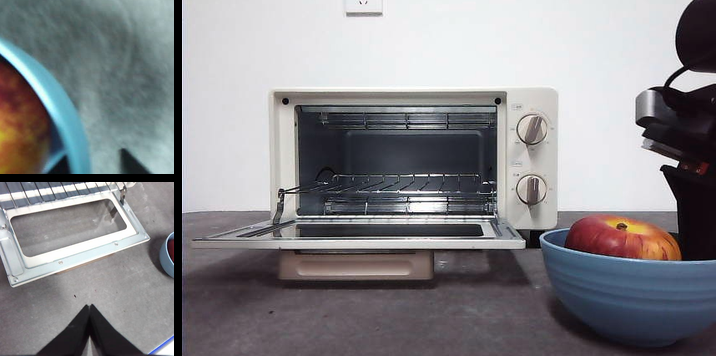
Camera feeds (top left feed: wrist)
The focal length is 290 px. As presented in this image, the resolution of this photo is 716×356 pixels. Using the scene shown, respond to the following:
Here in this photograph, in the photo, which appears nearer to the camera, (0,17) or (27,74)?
(27,74)

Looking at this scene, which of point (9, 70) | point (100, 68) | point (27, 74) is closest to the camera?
point (27, 74)

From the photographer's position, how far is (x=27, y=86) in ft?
0.39

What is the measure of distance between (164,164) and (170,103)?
1.13 inches

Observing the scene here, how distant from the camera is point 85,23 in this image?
5.48 inches

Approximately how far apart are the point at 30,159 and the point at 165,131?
62mm

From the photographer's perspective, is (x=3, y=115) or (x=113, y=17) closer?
(x=3, y=115)

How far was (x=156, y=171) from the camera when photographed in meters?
0.14

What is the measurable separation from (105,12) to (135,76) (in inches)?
1.29

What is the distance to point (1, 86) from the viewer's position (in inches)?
4.23

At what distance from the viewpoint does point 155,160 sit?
0.14 meters

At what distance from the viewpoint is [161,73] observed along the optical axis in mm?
131

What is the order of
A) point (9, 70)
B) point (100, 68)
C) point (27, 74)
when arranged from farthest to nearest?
point (100, 68), point (9, 70), point (27, 74)

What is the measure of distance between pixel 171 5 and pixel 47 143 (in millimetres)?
79

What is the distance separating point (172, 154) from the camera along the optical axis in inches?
5.25

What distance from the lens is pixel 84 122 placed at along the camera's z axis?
0.14 m

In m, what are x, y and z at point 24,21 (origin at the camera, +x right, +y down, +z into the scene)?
(-0.031, -0.033, 0.149)

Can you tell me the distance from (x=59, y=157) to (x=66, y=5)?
71mm

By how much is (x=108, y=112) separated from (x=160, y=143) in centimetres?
2.8

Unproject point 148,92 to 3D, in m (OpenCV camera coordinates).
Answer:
(0.028, 0.003, 0.134)

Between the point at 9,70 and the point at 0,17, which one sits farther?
the point at 0,17

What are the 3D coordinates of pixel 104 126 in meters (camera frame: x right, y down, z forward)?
(0.009, 0.019, 0.142)

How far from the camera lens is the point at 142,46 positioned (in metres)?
0.13
